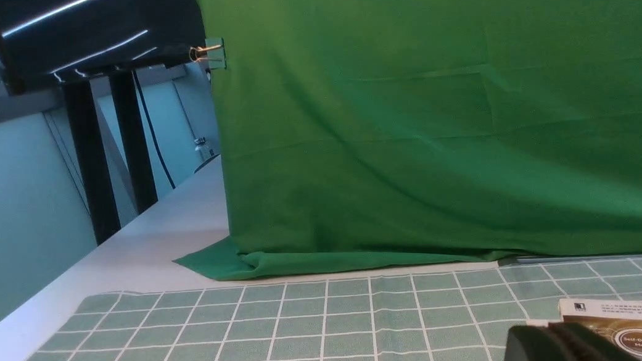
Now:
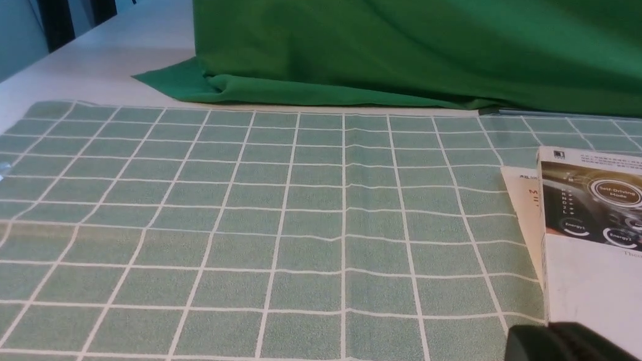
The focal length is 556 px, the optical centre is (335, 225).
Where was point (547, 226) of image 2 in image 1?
out of view
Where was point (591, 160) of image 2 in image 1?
[611, 310]
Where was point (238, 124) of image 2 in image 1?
[271, 299]
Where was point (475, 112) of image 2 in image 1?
[494, 264]
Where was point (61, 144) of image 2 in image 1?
[110, 337]
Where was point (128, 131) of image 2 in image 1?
[171, 317]
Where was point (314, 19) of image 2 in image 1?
[333, 196]
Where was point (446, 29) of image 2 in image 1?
[455, 192]
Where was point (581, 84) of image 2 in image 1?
[592, 228]
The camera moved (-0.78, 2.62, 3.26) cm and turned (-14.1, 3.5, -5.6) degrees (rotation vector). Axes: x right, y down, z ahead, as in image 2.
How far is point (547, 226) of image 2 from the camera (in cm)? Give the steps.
Match in image 1: out of view, so can't triangulate
Depth ≈ 37.3 cm
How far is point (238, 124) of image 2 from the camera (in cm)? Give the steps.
Match in image 1: (271, 299)
Lens distortion: small
Without the rotation = (271, 299) rotated by (14.1, -3.5, 5.6) degrees = (236, 153)
Parallax in y = 153 − 124 = 29 px
Pixels from centre = 153 − 225 = -72 px
Depth = (focal length × move down − pixels from centre × move ahead) ÷ parallax = (556 × 2.62 − (-72) × 3.26) ÷ 29 = (1456.72 − (-234.72)) ÷ 29 = 1691.44 ÷ 29 = 58.3 cm
